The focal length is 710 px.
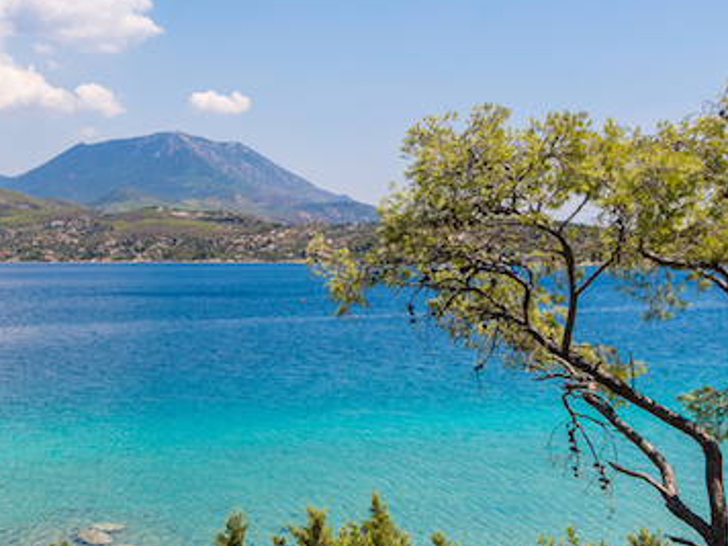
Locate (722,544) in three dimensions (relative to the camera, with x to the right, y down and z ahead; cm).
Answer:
(542, 425, 1160)

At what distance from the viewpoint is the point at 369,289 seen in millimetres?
11623

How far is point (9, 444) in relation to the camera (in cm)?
3125

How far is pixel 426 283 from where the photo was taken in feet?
38.2

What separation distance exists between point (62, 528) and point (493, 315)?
57.3 feet

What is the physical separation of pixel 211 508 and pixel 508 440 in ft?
50.1

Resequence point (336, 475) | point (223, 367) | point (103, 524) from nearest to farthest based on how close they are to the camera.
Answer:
point (103, 524)
point (336, 475)
point (223, 367)

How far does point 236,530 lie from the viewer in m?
10.7

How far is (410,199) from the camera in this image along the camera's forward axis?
1148cm

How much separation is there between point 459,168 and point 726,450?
1138 inches

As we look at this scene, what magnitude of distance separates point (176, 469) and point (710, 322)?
240 feet

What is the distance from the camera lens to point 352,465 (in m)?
29.8

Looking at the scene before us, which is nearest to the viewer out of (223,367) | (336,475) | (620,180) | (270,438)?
(620,180)

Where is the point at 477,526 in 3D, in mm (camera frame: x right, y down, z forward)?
(3613, 8504, 23825)

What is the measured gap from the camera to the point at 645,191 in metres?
11.0

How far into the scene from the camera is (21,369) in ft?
167

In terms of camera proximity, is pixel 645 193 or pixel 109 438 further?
pixel 109 438

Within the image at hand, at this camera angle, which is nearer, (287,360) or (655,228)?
(655,228)

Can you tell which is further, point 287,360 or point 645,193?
point 287,360

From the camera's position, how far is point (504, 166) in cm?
1104

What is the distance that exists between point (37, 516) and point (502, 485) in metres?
17.2

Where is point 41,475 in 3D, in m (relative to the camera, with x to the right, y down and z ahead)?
(-13.30, 8.35, 27.10)

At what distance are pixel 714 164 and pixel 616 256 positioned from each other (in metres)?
1.97
